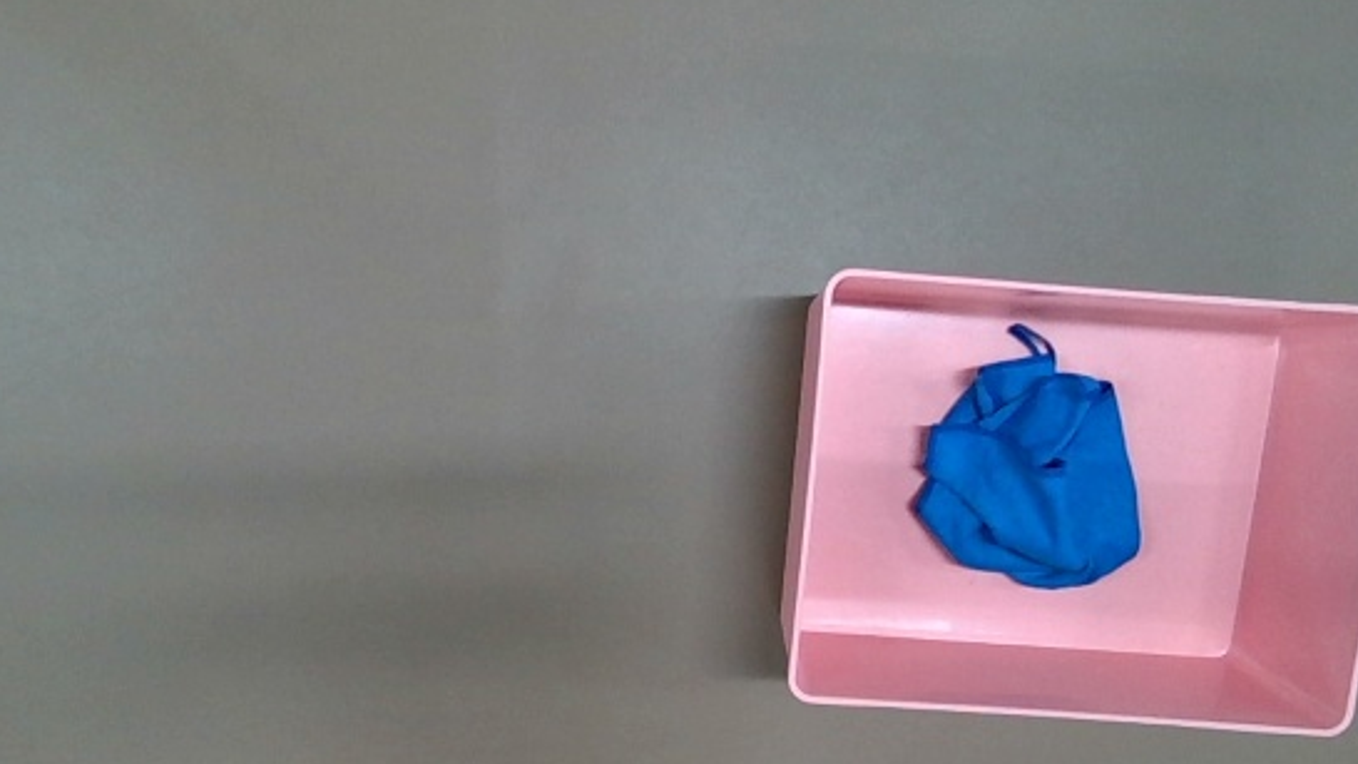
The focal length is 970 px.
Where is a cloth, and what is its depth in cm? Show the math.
Location: (1033, 479)
Edges: (950, 408), (1135, 552)
Size in pixels = sqrt((1135 - 950)^2 + (552 - 408)^2) = 234 px
Real size ≈ 14.3 cm
Depth = focal length * real size / size in pixels = 970 * 14.3 / 234 = 59.3 cm
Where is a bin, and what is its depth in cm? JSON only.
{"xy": [1321, 516], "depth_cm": 56.7}
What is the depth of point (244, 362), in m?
0.622
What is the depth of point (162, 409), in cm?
62.8
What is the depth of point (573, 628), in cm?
64.6
